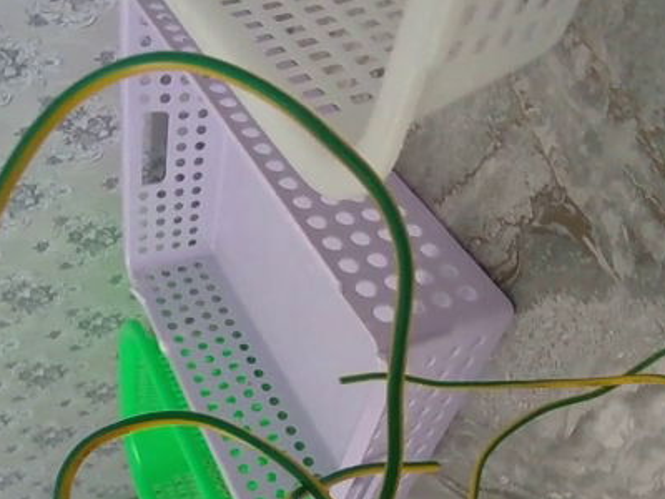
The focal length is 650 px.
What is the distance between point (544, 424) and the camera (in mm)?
290

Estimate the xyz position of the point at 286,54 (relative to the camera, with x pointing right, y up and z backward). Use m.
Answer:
(-0.017, 0.074, -0.253)

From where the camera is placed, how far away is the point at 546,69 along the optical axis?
25.7 centimetres

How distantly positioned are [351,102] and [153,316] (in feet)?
1.22

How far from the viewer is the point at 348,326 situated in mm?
425

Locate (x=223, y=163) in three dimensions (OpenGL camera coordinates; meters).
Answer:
(-0.091, 0.071, -0.552)

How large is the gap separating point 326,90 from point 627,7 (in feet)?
0.35

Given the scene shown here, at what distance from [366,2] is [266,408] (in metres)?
0.32

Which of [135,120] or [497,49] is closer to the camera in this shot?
[497,49]

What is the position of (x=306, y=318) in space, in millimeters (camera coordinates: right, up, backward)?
(-19, -51, -473)

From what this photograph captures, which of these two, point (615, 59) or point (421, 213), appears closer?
point (615, 59)

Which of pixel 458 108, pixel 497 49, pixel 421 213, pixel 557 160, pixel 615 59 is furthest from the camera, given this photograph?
pixel 421 213

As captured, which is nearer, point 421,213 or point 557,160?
point 557,160

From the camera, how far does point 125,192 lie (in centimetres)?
54.1

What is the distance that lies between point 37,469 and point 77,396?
0.442 ft

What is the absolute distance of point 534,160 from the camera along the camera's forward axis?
0.887 ft

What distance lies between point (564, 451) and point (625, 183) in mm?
123

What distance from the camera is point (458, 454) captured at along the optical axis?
35.0 cm

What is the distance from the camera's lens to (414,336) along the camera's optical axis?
25.5 centimetres

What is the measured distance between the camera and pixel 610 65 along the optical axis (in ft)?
0.76

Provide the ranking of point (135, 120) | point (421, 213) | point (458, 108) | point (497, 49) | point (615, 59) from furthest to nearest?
point (135, 120) > point (421, 213) > point (458, 108) > point (615, 59) > point (497, 49)

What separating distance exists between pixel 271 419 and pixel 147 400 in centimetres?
22.5

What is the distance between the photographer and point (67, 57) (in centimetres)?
50.7
